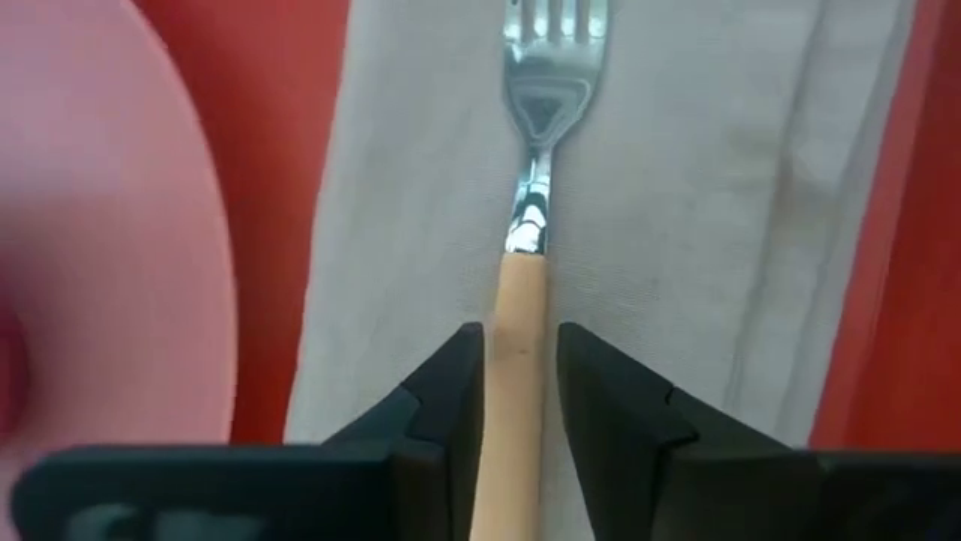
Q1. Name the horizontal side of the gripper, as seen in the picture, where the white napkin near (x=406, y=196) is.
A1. Left

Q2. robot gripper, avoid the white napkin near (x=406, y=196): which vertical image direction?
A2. Down

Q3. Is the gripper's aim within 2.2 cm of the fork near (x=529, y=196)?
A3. No

